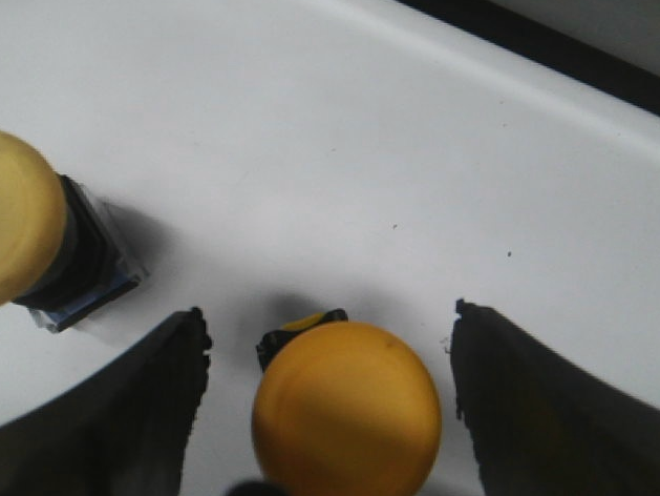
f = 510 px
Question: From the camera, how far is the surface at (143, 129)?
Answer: roughly 0.182 m

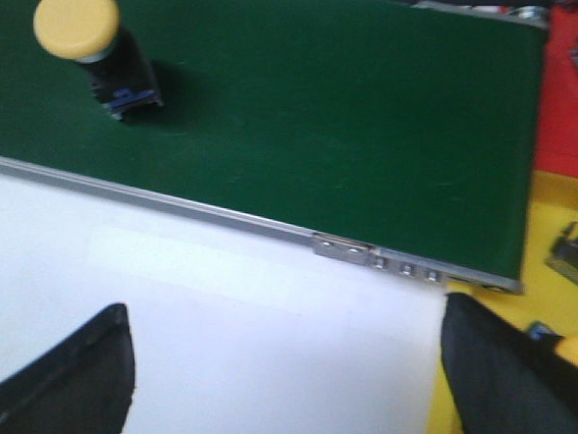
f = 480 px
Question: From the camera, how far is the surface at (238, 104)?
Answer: roughly 0.282 m

